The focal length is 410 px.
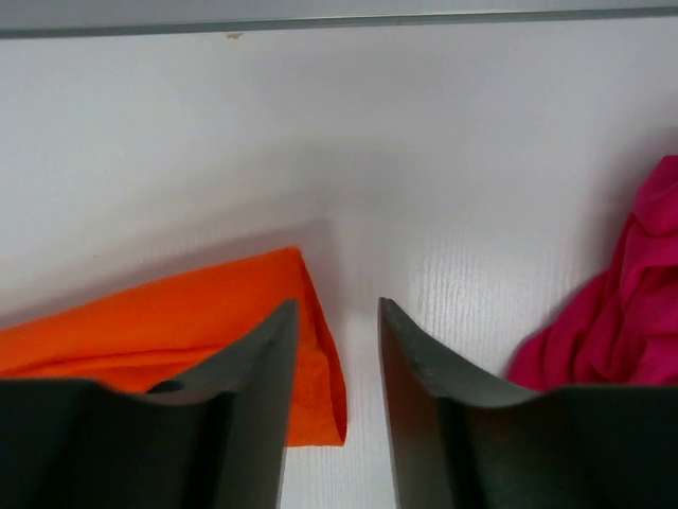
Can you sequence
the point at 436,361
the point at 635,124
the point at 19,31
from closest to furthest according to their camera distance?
the point at 436,361 < the point at 635,124 < the point at 19,31

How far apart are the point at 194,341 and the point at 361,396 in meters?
0.107

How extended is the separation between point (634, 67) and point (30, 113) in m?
0.367

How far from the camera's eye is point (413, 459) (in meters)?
0.081

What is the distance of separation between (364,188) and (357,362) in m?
0.107

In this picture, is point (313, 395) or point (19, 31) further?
point (19, 31)

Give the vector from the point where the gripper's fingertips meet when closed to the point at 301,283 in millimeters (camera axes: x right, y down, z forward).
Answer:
(-20, -5, 77)

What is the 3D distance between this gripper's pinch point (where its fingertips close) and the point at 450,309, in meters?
0.120

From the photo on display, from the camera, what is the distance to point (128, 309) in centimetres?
23.6

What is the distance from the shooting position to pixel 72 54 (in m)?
0.260

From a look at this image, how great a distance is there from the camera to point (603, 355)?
0.208 metres

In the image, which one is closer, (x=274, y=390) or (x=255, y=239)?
(x=274, y=390)

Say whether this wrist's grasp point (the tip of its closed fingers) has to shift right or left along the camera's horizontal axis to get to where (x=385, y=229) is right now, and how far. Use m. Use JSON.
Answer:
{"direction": "right", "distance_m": 0.028}

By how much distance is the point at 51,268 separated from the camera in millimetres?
272

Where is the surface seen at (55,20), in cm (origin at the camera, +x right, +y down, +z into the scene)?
(-17.9, -15.1, 25.8)

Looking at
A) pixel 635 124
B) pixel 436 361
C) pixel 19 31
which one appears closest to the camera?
pixel 436 361

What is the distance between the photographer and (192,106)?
25.4 cm

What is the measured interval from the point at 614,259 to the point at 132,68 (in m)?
0.308

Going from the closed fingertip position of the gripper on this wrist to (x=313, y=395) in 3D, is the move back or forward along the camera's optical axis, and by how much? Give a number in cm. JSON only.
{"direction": "forward", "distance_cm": 8.3}

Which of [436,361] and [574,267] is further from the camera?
[574,267]

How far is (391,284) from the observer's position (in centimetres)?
25.1

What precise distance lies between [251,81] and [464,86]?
0.126m

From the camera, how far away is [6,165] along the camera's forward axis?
0.887ft

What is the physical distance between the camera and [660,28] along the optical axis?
0.225m

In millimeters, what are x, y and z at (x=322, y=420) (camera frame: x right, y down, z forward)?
(-10, 92, 237)

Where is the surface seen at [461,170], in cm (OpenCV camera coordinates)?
(7.1, -5.3, 24.1)

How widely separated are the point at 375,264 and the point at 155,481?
0.687 feet
